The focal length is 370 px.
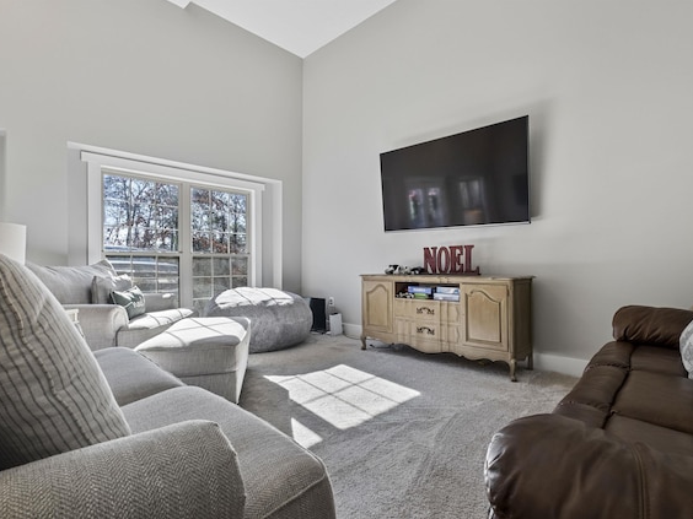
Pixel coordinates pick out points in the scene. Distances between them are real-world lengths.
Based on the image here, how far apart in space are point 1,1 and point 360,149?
3.24m

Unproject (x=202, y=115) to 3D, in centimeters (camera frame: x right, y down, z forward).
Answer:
(-158, -157, 406)

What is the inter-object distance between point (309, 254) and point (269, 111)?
188 centimetres

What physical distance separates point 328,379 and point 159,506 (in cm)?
217

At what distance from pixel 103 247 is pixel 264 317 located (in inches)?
67.3

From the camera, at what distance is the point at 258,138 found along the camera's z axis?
4.56 meters

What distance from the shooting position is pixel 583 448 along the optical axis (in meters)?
0.49

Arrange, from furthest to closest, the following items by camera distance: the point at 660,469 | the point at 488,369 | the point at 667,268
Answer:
the point at 488,369, the point at 667,268, the point at 660,469

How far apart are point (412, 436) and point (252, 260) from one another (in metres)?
3.40

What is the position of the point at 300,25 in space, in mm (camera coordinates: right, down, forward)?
(-530, -2710, 4258)

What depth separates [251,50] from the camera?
447 cm

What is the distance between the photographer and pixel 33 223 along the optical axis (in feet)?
10.2

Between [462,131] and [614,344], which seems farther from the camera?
[462,131]

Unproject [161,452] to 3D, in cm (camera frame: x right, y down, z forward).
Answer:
(-29, 30, 58)

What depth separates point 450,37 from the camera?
343 cm

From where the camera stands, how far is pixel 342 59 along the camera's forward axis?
4460 millimetres

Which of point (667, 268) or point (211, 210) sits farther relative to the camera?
point (211, 210)

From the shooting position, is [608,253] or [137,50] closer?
[608,253]

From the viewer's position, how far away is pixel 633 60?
2.46 m

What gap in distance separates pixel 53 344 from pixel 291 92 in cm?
491

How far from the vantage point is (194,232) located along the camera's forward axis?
424 cm

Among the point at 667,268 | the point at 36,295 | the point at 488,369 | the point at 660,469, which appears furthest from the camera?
the point at 488,369

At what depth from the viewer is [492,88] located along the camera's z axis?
10.3 feet
